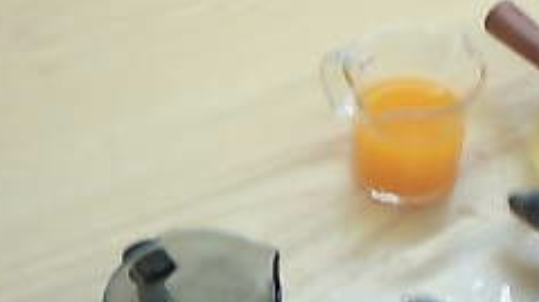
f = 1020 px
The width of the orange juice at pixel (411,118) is 47 mm.
